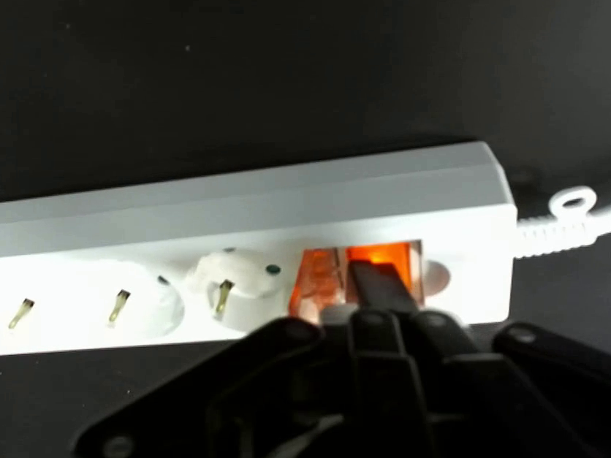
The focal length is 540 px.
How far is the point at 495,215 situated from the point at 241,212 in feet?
0.256

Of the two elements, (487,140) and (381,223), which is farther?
(487,140)

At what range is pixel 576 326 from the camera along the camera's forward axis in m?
0.243

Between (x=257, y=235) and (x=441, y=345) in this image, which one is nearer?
(x=441, y=345)

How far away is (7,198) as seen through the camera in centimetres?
21.3

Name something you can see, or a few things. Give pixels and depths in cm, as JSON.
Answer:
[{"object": "long white power strip", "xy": [246, 216], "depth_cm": 17.3}]

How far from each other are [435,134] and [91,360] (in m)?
0.209

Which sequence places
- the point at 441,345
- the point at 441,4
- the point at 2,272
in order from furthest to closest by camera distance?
1. the point at 2,272
2. the point at 441,4
3. the point at 441,345

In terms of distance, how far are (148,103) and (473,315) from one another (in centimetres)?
13.4

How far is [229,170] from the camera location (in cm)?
20.0

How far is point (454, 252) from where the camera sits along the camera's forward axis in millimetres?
170

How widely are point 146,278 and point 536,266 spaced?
154mm

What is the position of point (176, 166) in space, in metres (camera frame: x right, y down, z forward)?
(-0.049, -0.023, 0.200)

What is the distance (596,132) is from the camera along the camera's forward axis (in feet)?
0.602

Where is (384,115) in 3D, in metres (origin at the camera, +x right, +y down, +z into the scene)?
(0.027, -0.038, 0.183)

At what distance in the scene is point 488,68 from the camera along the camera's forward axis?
172 millimetres

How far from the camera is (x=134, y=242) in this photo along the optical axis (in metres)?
0.173

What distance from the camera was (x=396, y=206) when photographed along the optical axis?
6.50 inches
